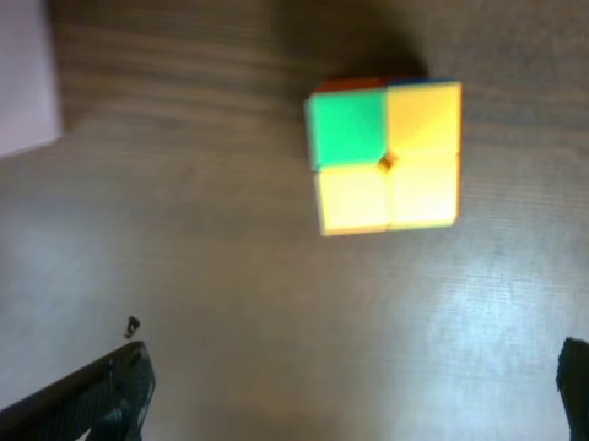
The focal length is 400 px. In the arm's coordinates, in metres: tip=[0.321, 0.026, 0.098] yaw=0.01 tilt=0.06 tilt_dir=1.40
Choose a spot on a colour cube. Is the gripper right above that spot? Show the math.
Colour cube: pixel (382, 123)
Spot straight below the gripper: (343, 208)
Error right in the image ≈ 0.012 m
Error up in the image ≈ 0.048 m
Image right, in the arm's axes = (cos(yaw), sin(yaw)) = (cos(0.01), sin(0.01)) = (1.000, 0.010)
Image up, in the arm's axes = (-sin(yaw), cos(yaw)) = (-0.010, 1.000)
Move = error right · image right + error up · image up = 0.012 · (1.000, 0.010) + 0.048 · (-0.010, 1.000) = (0.012, 0.048) m
Target = tip + move = (0.321, 0.026) + (0.012, 0.048) = (0.333, 0.074) m
Length of the move = √(0.012² + 0.048²) = 0.049 m
Lined up (within 0.02 m)? 0.049 ≥ 0.02, so no
